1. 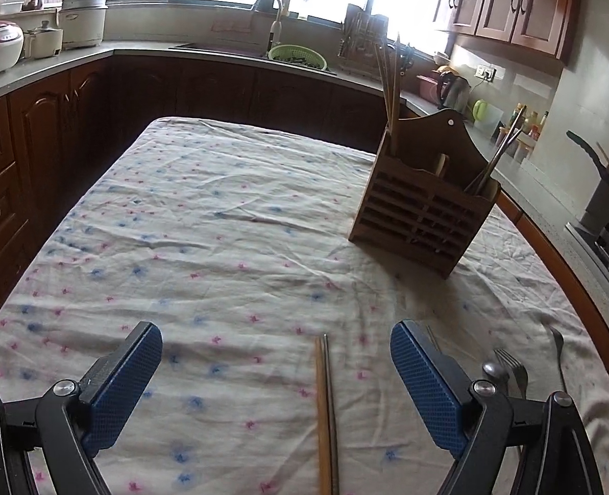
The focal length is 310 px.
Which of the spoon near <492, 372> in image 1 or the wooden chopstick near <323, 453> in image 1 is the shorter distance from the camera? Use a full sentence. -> In the comparison between the spoon near <492, 372> in image 1 and the wooden chopstick near <323, 453> in image 1, the closer to the camera is the wooden chopstick.
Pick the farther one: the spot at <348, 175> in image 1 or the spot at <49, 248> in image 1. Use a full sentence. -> Checking the spot at <348, 175> in image 1 against the spot at <49, 248> in image 1, the farther from the camera turns out to be the spot at <348, 175> in image 1.
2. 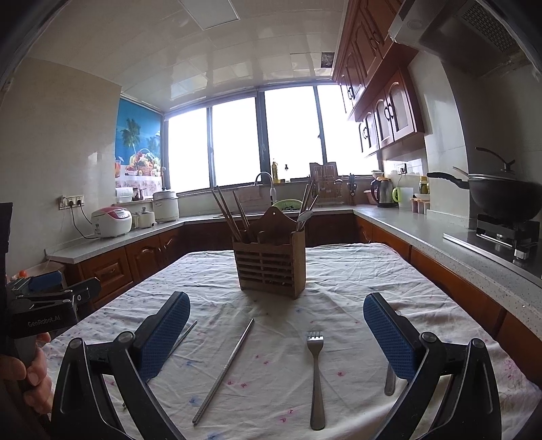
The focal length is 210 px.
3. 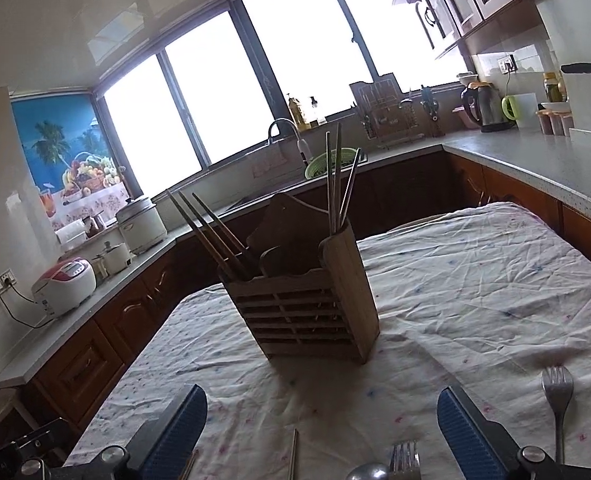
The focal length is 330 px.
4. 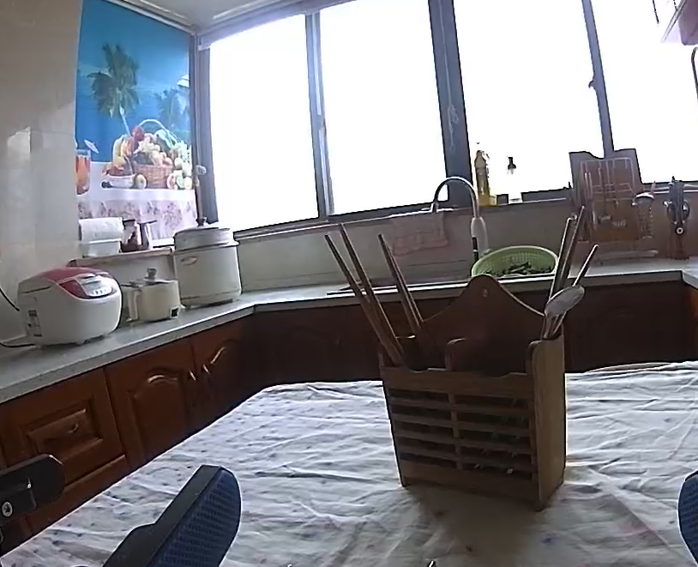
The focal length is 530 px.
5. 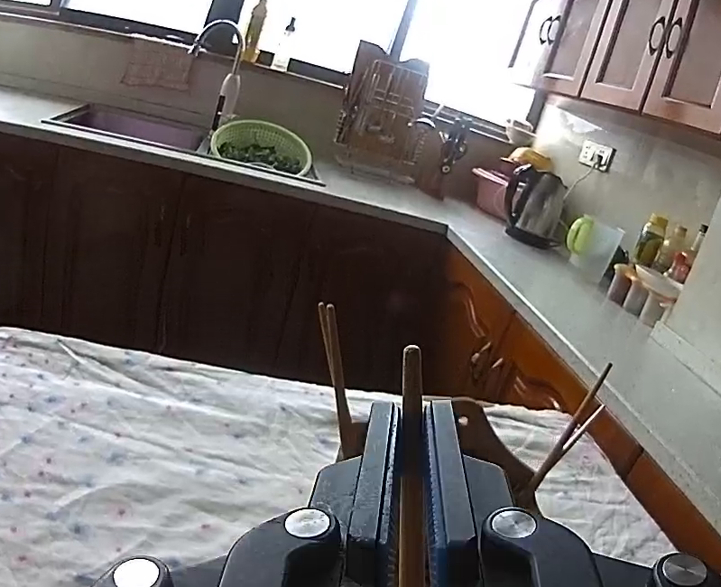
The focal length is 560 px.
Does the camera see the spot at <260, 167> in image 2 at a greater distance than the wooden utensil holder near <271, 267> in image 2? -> yes
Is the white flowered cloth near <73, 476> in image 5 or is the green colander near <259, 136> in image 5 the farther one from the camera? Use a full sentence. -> Ranking the white flowered cloth near <73, 476> in image 5 and the green colander near <259, 136> in image 5 by depth, the farther comes out as the green colander.
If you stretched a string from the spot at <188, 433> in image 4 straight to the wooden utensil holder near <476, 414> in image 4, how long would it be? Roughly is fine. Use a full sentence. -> The distance separating the spot at <188, 433> in image 4 and the wooden utensil holder near <476, 414> in image 4 is roughly 1288 mm.
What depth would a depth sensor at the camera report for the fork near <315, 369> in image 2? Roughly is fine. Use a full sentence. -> From the lens, the fork near <315, 369> in image 2 is about 221 mm away.
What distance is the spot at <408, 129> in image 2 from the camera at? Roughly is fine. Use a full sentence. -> The camera is separated from the spot at <408, 129> in image 2 by 899 mm.
